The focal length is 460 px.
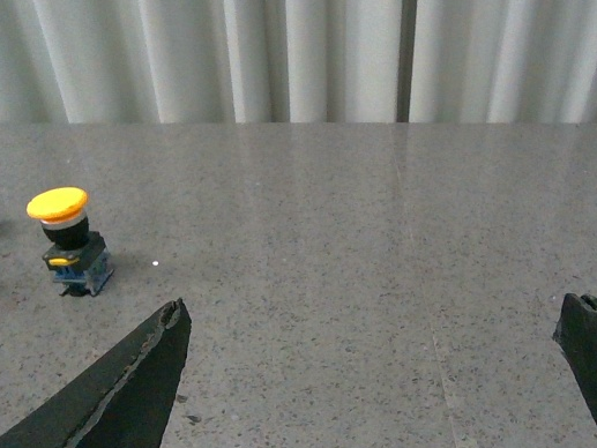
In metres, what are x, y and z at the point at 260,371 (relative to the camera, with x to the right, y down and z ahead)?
(-0.023, 0.091, 0.289)

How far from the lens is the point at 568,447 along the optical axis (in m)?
0.236

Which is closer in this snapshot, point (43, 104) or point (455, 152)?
point (455, 152)

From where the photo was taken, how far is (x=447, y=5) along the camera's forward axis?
58.0cm

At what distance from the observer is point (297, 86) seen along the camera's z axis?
66.0cm

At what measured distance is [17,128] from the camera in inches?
27.01

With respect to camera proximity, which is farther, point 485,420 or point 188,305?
point 188,305

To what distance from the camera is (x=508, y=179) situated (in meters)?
0.491

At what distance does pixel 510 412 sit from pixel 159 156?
0.479 meters

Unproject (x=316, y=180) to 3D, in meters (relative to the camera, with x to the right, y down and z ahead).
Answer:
(0.021, -0.048, 0.505)

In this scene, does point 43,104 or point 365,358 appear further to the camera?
point 43,104

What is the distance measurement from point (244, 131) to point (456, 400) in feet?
1.581

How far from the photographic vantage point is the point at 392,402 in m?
0.264

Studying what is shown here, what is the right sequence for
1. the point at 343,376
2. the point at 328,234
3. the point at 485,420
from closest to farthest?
the point at 485,420 → the point at 343,376 → the point at 328,234

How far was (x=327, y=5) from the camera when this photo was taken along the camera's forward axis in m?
0.610

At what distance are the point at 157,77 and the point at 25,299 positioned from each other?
41.3cm

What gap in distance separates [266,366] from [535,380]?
0.538 feet

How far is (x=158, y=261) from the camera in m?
0.390

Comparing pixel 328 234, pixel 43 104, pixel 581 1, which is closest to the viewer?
pixel 328 234

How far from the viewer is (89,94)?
27.51 inches

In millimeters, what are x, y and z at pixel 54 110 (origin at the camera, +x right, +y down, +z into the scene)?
(-384, -180, 738)

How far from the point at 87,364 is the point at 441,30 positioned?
1.836ft

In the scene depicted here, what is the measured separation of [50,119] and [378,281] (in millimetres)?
645
